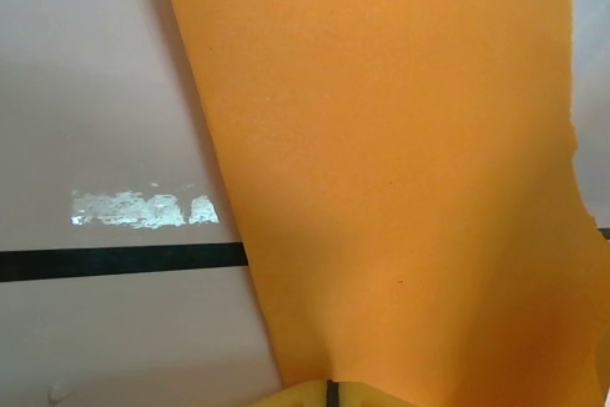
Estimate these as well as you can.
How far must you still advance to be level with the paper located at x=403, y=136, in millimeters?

about 25 mm

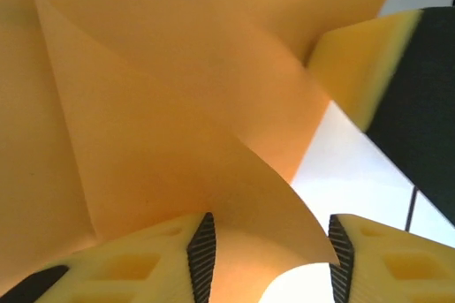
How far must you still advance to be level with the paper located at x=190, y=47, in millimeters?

about 32 mm

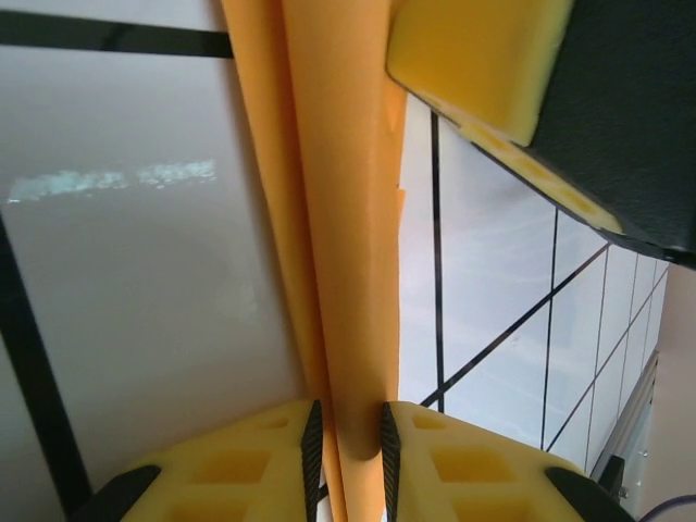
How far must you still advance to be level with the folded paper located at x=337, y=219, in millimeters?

about 8 mm

